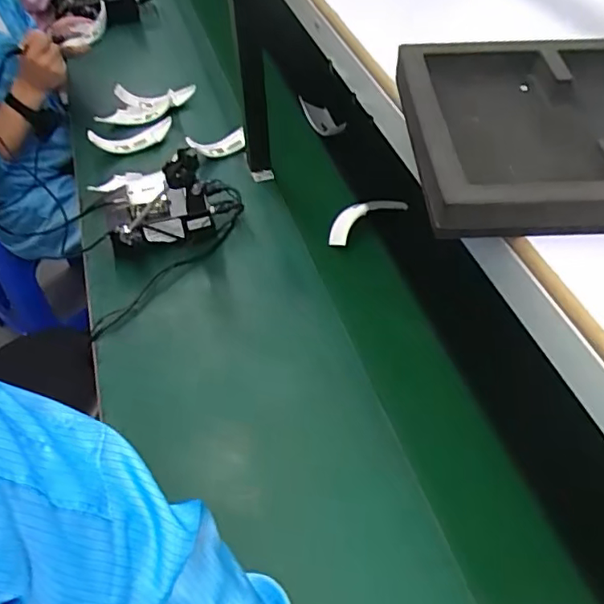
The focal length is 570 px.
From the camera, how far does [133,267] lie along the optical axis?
3.260 ft

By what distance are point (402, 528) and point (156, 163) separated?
86.8cm

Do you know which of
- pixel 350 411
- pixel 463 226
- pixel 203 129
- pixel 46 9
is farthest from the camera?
pixel 46 9

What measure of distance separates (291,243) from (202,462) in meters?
0.461

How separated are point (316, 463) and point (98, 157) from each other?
79.6 centimetres

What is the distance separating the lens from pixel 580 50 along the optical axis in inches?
19.25

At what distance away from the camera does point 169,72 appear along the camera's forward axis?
1595 millimetres

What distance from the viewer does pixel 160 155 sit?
48.86 inches

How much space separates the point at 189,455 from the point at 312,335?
0.968 feet

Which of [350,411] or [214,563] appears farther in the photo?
[350,411]

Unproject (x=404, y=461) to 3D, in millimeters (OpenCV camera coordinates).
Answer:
(142, 221, 785)

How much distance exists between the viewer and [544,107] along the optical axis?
46.8cm

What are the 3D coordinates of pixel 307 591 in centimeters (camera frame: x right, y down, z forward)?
(0.6, 35.0, 68.6)

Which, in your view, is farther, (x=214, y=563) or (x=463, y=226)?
(x=214, y=563)

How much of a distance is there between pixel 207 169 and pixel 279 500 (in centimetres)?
72.4

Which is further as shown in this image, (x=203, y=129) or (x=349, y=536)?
(x=203, y=129)

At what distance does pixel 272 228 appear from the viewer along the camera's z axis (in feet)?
3.578

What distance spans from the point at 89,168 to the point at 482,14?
0.797 m

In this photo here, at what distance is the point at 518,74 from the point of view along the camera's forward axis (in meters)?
0.497

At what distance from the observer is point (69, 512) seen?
12.60 inches

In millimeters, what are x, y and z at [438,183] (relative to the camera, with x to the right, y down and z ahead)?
(89, -77, 370)

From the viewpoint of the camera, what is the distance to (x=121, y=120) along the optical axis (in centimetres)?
131.3

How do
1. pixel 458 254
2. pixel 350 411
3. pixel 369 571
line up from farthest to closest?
pixel 458 254 → pixel 350 411 → pixel 369 571
